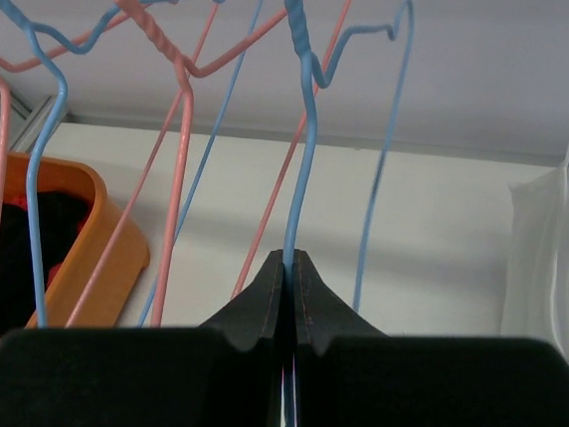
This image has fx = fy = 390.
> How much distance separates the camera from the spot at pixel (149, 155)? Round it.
About 73 centimetres from the camera.
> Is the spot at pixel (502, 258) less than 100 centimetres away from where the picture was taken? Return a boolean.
True
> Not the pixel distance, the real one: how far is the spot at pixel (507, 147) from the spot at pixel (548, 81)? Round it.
I'd say 13 centimetres.
